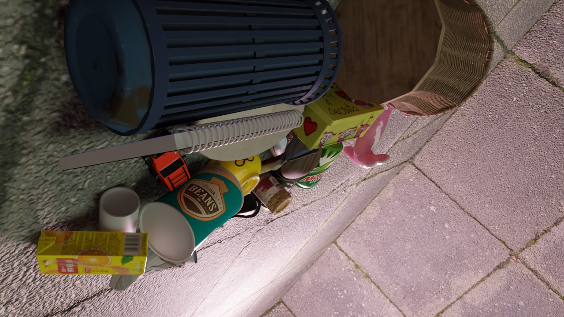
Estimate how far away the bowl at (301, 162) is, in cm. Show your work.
Edge pixels: (303, 143), (286, 178)
Actual size ≈ 8.1 cm
Size in pixels = √((303 − 286)² + (178 − 143)²) = 39 px
Focal length ≈ 400 px
Depth = focal length × actual size ÷ size in pixels = 400 × 8.1 ÷ 39 = 83.1 cm
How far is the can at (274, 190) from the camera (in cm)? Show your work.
Edge pixels: (260, 175), (288, 205)
Actual size ≈ 9.4 cm
Size in pixels = √((288 − 260)² + (205 − 175)²) = 41 px
Depth = focal length × actual size ÷ size in pixels = 400 × 9.4 ÷ 41 = 91.7 cm
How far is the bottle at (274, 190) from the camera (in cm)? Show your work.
Edge pixels: (260, 175), (288, 204)
Actual size ≈ 8.7 cm
Size in pixels = √((288 − 260)² + (204 − 175)²) = 40 px
Depth = focal length × actual size ÷ size in pixels = 400 × 8.7 ÷ 40 = 87.0 cm
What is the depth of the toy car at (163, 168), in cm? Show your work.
Edge pixels: (153, 154), (173, 190)
Actual size ≈ 5.8 cm
Size in pixels = √((173 − 153)² + (190 − 154)²) = 41 px
Depth = focal length × actual size ÷ size in pixels = 400 × 5.8 ÷ 41 = 56.6 cm
